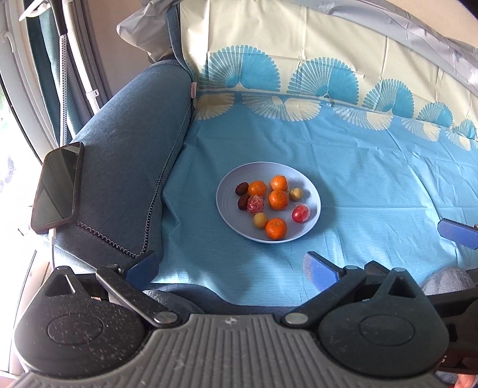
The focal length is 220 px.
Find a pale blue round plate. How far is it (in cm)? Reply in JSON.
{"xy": [239, 220], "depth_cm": 39.1}
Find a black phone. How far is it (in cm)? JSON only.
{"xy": [57, 197], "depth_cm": 22.6}
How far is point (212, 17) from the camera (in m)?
0.523
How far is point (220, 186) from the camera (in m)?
0.426
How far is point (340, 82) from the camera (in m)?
0.628
